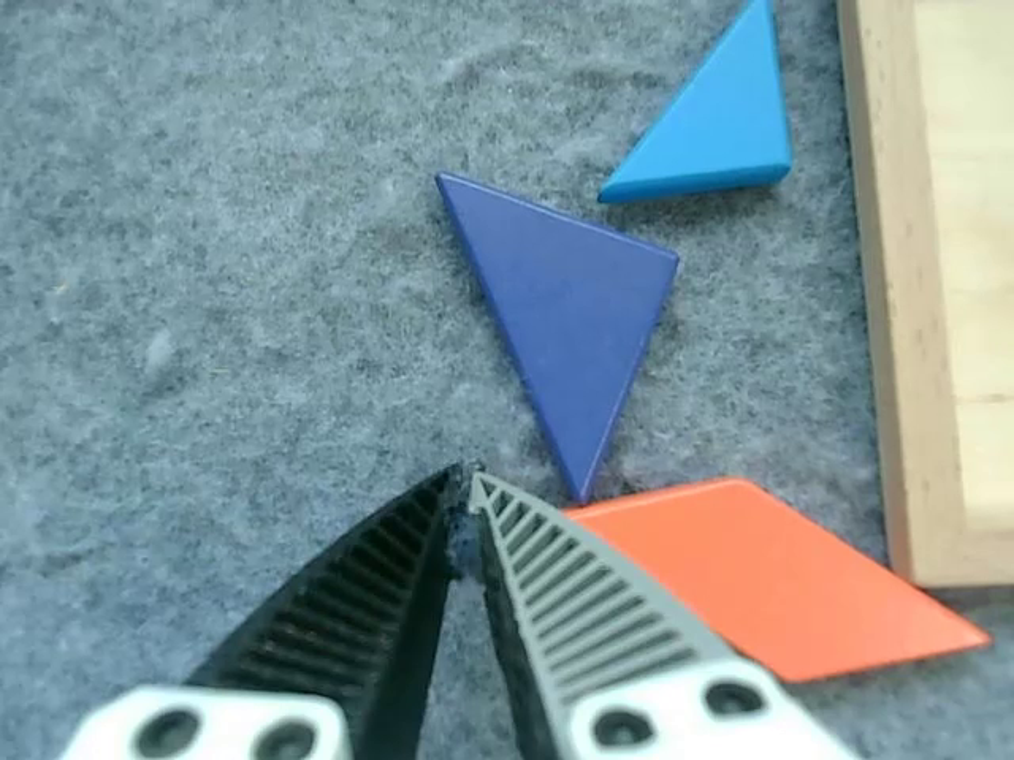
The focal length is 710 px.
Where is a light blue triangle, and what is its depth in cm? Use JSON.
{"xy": [715, 129], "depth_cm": 12.7}
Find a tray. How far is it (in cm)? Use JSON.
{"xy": [921, 285], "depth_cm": 12.2}
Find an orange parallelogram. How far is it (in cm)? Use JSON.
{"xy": [778, 578], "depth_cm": 11.9}
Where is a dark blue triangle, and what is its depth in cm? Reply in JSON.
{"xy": [563, 317], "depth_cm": 12.6}
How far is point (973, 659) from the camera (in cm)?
12.6
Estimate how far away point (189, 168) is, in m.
0.144
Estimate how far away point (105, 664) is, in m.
0.138
